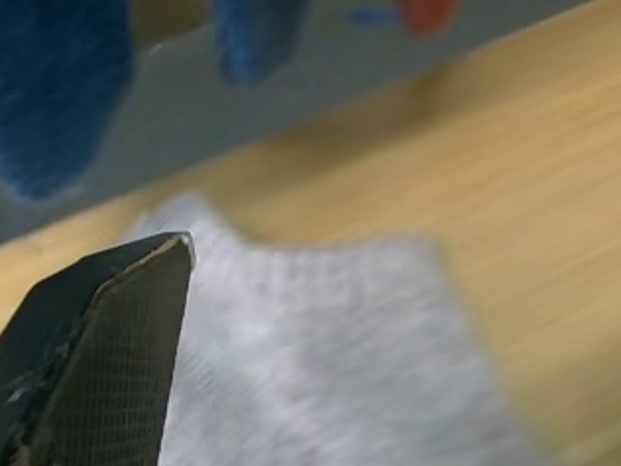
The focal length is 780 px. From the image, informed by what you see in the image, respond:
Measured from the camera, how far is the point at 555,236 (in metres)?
0.15

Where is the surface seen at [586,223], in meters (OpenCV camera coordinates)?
(0.058, -0.002, 0.155)

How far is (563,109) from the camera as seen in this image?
170 mm

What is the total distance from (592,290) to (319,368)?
0.06m

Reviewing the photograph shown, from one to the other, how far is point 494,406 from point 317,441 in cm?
3.2

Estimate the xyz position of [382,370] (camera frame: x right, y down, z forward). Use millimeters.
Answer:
(13, 25, 140)

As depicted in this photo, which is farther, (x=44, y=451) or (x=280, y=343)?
(x=280, y=343)

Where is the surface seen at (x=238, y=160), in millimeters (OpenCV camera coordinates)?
(-16, -17, 178)

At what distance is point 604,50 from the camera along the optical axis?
177mm

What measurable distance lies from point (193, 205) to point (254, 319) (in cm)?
3.1

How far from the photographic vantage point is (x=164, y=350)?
99 mm

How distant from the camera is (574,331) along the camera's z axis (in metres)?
0.14

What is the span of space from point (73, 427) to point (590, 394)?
9.9 centimetres

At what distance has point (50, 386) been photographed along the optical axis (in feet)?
0.22

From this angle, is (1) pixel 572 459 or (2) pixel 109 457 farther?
(1) pixel 572 459

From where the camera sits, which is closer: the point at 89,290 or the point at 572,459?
the point at 89,290

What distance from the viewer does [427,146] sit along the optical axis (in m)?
0.17

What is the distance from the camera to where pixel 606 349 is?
0.14 m

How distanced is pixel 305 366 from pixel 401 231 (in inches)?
1.44

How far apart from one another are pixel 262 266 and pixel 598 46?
98 mm

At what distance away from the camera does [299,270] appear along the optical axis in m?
0.15
